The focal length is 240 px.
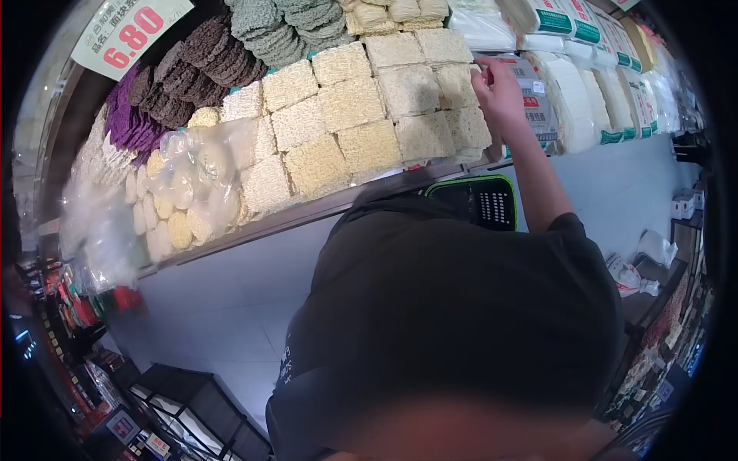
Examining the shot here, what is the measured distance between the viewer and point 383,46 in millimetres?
429

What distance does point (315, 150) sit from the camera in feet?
1.609

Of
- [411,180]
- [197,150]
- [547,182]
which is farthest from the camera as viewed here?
[411,180]

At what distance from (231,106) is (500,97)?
59.9 centimetres

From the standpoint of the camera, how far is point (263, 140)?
493 millimetres

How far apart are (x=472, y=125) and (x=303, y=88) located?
402 mm

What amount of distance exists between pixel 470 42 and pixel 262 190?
0.745 m

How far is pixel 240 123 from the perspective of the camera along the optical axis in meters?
0.474

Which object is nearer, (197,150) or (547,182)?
(547,182)

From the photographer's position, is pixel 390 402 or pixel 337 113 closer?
pixel 390 402

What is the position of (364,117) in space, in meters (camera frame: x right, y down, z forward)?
(0.006, -0.231, 0.452)

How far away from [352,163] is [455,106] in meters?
0.281

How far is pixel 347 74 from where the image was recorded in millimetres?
444

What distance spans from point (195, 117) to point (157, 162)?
21.4 centimetres

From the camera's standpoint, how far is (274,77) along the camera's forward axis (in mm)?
449

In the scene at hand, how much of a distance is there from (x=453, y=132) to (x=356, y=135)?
0.755 feet

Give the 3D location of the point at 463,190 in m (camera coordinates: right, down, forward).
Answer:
(0.611, -0.232, 1.304)

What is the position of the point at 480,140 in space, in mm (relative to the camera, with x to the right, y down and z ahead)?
(285, -210, 482)

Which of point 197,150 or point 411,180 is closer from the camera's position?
point 197,150

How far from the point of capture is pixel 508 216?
0.997m

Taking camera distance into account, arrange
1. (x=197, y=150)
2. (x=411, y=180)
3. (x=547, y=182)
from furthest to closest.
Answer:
(x=411, y=180), (x=197, y=150), (x=547, y=182)

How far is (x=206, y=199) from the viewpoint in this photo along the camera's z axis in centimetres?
48.7

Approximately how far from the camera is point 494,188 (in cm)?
108.1
